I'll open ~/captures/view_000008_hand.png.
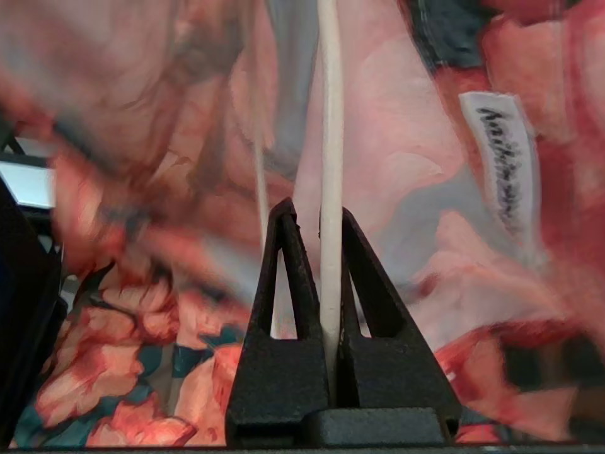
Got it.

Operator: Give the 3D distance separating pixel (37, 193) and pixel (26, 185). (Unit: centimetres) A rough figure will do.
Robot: 2 cm
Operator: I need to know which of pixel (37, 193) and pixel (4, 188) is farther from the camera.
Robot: pixel (37, 193)
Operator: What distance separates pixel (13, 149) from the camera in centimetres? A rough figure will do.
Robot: 49 cm
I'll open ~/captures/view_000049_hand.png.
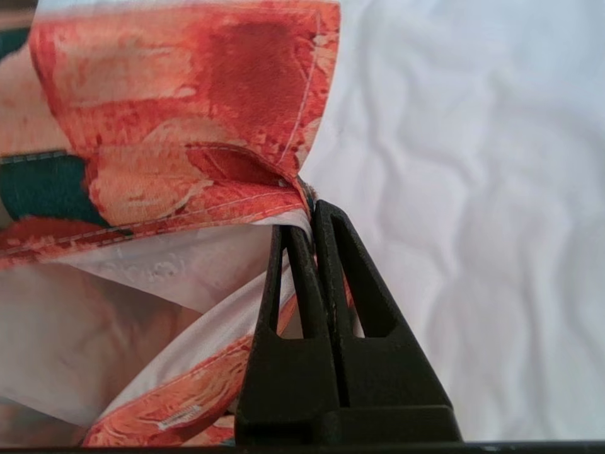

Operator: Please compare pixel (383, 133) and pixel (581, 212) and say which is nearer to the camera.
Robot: pixel (581, 212)
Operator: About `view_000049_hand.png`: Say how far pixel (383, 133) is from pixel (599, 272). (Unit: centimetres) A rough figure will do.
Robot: 16 cm
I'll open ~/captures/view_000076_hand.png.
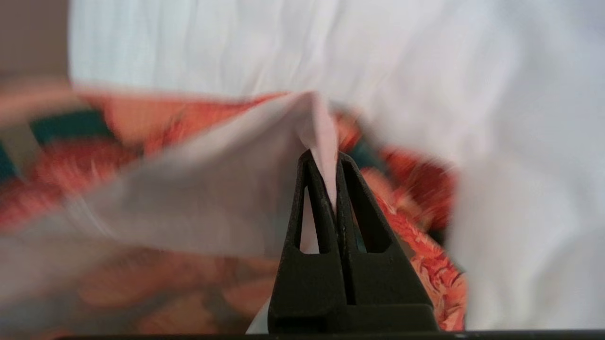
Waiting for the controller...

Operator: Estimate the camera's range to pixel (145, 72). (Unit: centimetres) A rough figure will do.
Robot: 37 cm
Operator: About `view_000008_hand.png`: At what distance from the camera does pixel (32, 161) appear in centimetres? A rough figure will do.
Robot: 47 cm
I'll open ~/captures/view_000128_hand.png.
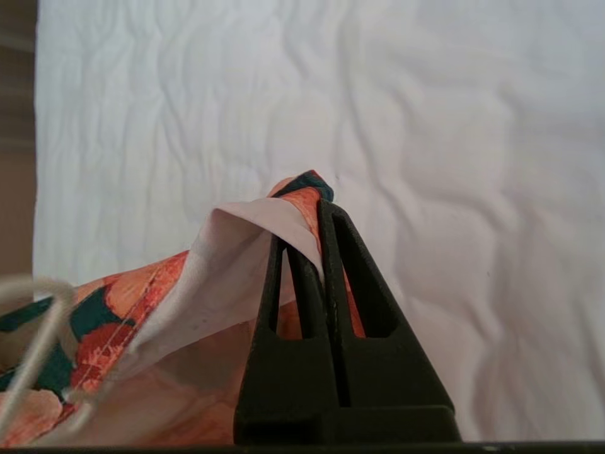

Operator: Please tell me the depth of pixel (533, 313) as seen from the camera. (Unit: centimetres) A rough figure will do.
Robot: 20 cm
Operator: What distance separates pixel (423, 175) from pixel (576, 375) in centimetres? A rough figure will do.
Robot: 12 cm
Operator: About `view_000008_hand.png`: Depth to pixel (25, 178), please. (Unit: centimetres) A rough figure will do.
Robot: 45 cm
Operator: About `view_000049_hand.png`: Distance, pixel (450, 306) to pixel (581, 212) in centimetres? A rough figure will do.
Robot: 9 cm
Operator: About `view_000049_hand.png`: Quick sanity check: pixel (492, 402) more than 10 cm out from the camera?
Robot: yes
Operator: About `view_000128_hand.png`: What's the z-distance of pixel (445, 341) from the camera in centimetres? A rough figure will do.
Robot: 22 cm
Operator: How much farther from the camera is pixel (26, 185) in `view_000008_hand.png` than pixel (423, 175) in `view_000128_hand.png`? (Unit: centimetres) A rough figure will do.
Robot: 21 cm
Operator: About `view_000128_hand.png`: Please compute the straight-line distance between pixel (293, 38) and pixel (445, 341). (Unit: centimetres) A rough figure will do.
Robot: 23 cm
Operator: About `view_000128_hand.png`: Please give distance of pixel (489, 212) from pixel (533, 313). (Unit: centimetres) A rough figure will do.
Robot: 5 cm
